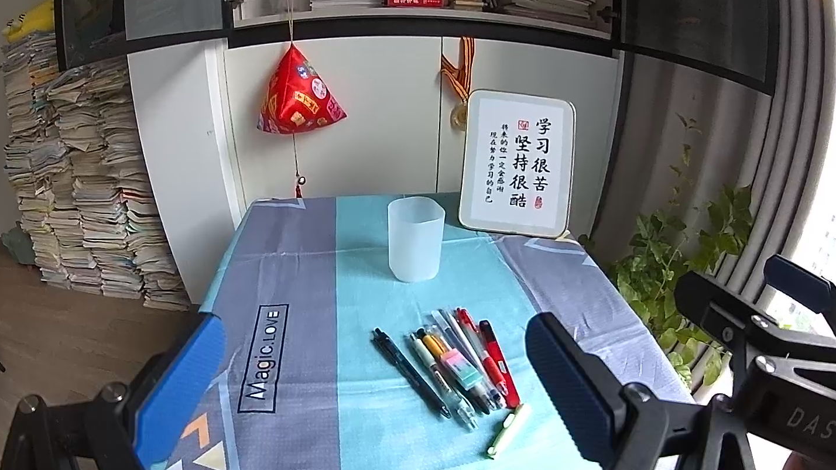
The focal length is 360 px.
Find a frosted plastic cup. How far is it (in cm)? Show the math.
Pixel: (415, 257)
Endpoints: (416, 196), (416, 281)
Span in the image = 281 − 196 = 85 px
Real span ≈ 11.7 cm
Depth = focal length × real span / span in the image = 360 × 11.7 / 85 = 49.6 cm
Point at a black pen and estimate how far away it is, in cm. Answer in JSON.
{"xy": [383, 342], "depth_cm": 38.5}
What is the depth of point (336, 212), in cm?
66.0
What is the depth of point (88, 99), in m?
0.780
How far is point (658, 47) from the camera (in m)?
0.643
